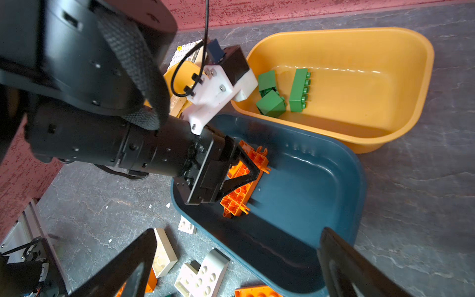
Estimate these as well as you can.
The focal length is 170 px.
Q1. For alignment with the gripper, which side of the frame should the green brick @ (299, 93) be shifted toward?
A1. left

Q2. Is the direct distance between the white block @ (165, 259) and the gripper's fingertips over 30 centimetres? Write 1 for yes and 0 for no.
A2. 0

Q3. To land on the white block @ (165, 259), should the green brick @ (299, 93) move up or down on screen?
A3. down

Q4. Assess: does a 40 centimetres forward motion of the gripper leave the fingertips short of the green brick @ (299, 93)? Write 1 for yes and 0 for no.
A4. 0

